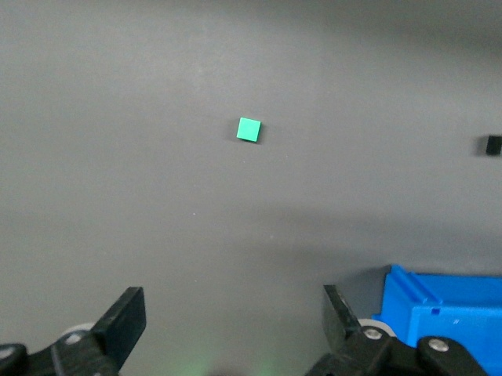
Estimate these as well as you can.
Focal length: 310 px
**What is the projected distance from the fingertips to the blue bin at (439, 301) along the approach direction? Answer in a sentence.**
Only counting the approach direction, the blue bin at (439, 301) is forward of the fingertip plane by 29.8 centimetres.

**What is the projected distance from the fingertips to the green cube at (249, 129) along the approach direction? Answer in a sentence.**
Only counting the approach direction, the green cube at (249, 129) is forward of the fingertip plane by 38.0 centimetres.

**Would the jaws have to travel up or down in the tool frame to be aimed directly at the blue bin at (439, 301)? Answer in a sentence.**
In the gripper frame, pointing straight at the blue bin at (439, 301) requires the gripper to move down.

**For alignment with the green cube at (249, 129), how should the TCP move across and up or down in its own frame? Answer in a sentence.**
Aligning the claw with the green cube at (249, 129) in gripper coordinates takes 0.2 centimetres to the right and 13.7 centimetres up.

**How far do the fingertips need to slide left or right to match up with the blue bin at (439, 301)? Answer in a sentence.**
The lateral offset of the blue bin at (439, 301) from the gripper fingertips is 30.2 centimetres to the right.

